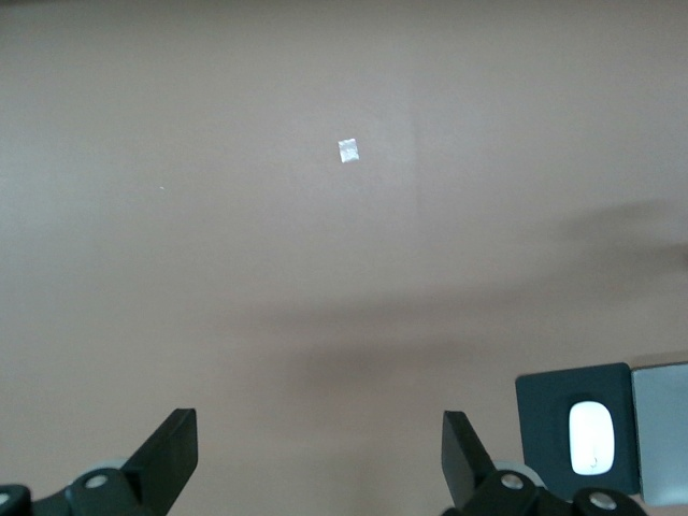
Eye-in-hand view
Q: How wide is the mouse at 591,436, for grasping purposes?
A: approx. 63 mm
